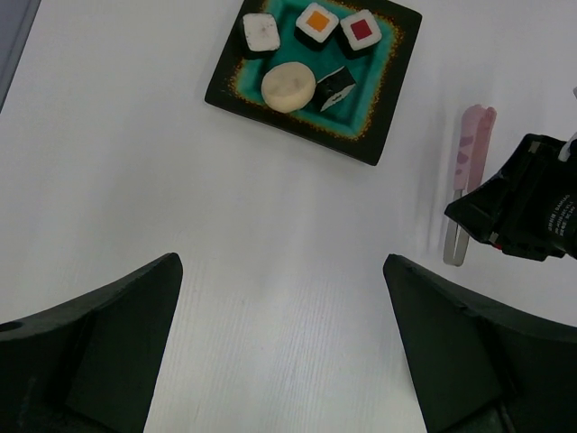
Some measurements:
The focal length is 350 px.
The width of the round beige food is 5.8 cm.
